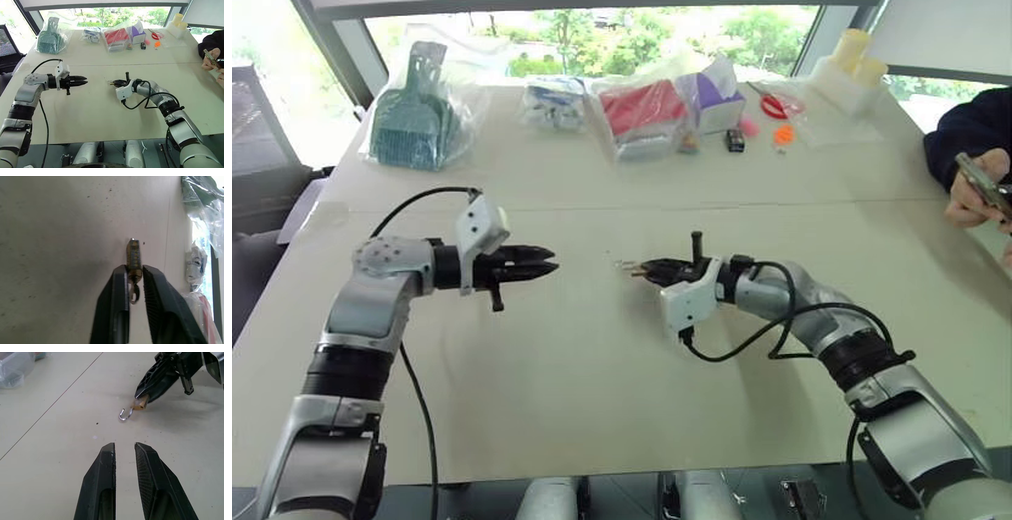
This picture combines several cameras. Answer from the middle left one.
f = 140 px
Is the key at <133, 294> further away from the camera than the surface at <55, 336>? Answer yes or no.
Yes

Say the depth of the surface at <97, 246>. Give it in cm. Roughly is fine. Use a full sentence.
Relative to the camera, the surface at <97, 246> sits at a depth of 11 cm.

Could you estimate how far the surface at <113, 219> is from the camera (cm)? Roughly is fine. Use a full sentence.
The photo places the surface at <113, 219> at a depth of 13 cm.

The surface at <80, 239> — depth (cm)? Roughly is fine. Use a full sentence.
Measured from the camera, the surface at <80, 239> is 10 cm away.

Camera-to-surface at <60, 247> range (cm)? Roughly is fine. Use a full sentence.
Looking through the camera, the surface at <60, 247> is about 8 cm away.

